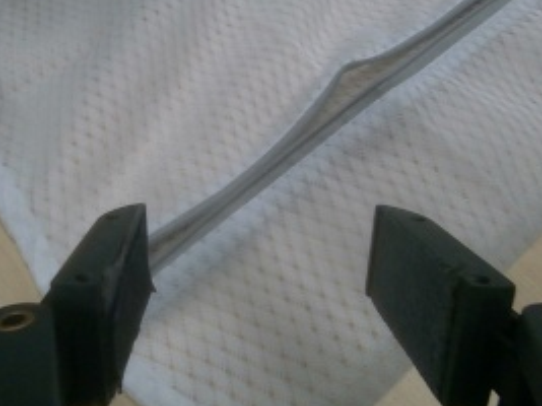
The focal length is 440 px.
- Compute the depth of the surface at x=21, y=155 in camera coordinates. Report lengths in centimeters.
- 17.7 centimeters.
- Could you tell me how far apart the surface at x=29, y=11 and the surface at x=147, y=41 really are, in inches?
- 2.7 inches.
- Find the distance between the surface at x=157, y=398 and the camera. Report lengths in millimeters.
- 141 millimeters.
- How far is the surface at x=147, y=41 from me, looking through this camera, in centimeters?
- 20.7 centimeters.
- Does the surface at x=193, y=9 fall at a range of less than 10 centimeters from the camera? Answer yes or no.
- No.
